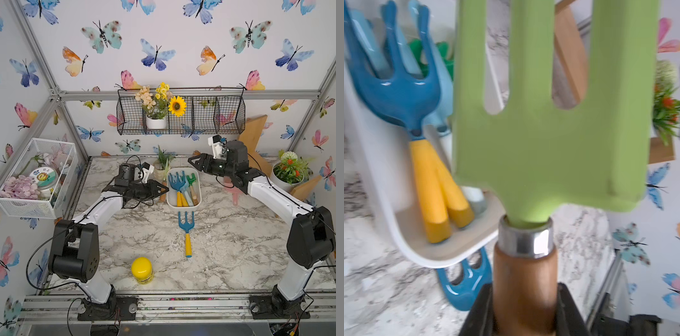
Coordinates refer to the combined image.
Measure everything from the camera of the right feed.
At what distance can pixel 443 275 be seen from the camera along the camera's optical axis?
0.248 metres

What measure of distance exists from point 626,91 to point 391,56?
0.222m

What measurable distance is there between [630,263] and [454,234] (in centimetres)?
81.2

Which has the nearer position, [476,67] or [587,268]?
[476,67]

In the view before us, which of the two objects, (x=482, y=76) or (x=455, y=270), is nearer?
(x=482, y=76)

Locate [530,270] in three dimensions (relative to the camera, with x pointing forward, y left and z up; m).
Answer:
(0.063, -0.006, -0.029)

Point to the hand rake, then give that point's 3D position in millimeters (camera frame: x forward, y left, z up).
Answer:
[542, 135], at (58, -9, 8)

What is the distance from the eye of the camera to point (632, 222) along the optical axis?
763 mm

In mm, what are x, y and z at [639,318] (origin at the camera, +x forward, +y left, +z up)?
(469, -288, -318)

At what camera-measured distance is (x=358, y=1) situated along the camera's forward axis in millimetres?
195

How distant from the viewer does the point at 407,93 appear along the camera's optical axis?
0.690 ft

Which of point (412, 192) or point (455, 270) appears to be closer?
point (412, 192)

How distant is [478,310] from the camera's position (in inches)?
2.60

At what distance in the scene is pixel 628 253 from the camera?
798 millimetres

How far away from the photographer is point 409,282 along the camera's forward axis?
224 millimetres

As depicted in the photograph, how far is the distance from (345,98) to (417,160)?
0.079 metres

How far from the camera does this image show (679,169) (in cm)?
65.4

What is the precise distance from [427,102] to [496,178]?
18.8cm

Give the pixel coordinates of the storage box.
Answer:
(370,149)
